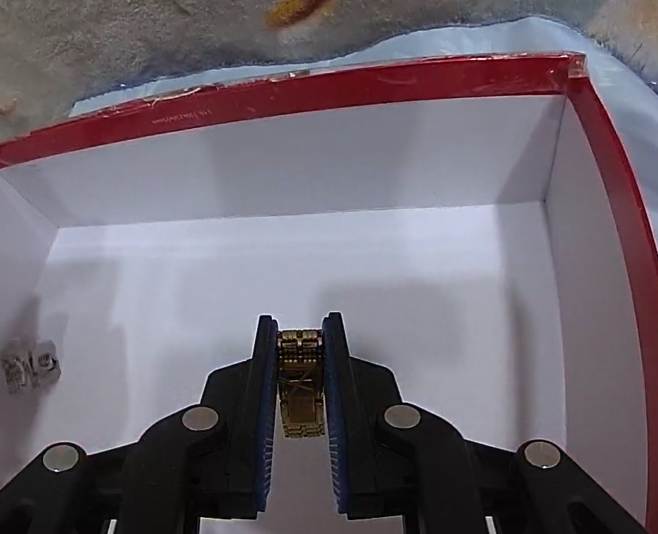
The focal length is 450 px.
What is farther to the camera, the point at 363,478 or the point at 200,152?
the point at 200,152

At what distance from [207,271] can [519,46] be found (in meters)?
0.20

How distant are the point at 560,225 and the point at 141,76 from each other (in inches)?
10.52

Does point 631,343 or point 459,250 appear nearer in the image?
point 631,343

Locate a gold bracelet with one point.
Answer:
(302, 383)

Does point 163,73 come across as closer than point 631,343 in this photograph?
No

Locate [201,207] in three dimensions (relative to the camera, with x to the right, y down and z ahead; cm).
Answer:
(-7.0, -3.2, 24.1)

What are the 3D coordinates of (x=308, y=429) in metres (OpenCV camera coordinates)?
(-0.005, 0.045, 0.120)

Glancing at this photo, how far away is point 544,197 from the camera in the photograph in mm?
200

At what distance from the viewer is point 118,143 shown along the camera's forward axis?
0.653 feet

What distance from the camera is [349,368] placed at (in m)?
0.10

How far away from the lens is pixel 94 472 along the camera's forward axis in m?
0.06

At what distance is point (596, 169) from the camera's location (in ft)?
0.42

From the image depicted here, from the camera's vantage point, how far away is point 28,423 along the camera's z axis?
216mm

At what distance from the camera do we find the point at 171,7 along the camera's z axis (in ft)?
0.68

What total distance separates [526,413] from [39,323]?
28.2 cm

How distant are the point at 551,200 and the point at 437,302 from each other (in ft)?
0.23

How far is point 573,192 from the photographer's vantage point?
0.15 metres
